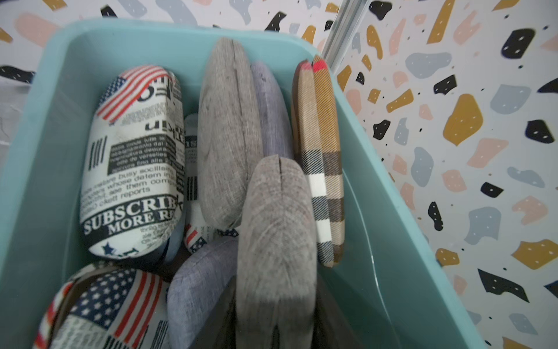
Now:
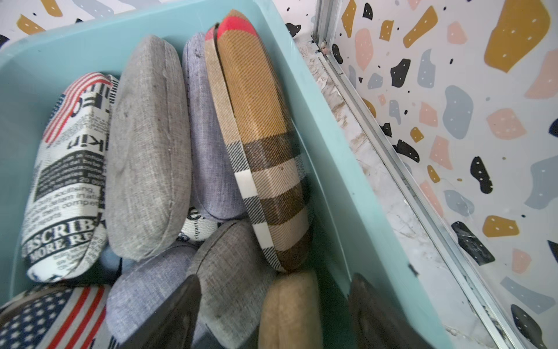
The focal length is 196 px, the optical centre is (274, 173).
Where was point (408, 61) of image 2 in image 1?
[388, 122]
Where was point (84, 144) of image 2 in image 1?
[164, 129]
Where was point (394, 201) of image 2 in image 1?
hidden
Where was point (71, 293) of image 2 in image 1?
[135, 273]
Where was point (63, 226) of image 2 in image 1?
[152, 200]
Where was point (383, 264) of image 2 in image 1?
[421, 257]
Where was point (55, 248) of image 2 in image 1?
[144, 220]
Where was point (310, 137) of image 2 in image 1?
[353, 163]
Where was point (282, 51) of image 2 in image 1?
[335, 95]
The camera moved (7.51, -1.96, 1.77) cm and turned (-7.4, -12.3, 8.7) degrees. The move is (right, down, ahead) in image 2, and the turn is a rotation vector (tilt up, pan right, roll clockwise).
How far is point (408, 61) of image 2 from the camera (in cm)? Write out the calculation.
In image 1: (388, 122)
Lens distortion: small, but non-square pixels can throw off triangulation
Depth ≈ 28.3 cm
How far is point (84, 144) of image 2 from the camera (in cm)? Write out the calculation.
In image 1: (164, 129)
Lens distortion: small
Corrected for the turn = (164, 129) rotated by (7.4, 12.3, -8.7) degrees = (205, 120)
Disparity in x = 205 − 84 = 121 px
Pixels from centre = 205 − 274 = -69 px
Depth = (focal length × move right − pixels from centre × move ahead) ÷ disparity = (196 × 7.51 − (-69) × 1.77) ÷ 121 = (1471.96 − (-122.13)) ÷ 121 = 1594.09 ÷ 121 = 13.2 cm
